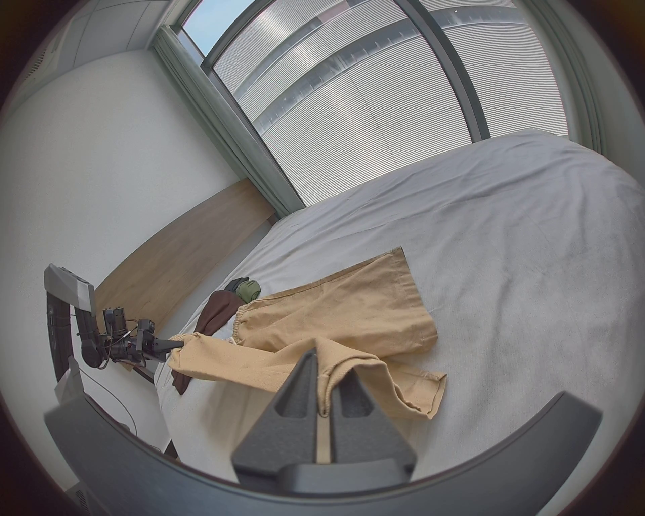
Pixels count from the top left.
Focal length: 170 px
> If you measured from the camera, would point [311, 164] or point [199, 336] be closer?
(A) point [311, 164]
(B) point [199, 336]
(B) point [199, 336]
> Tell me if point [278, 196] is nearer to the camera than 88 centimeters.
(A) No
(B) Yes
(A) No
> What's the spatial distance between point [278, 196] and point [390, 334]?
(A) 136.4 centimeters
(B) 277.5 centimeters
(A) 136.4 centimeters
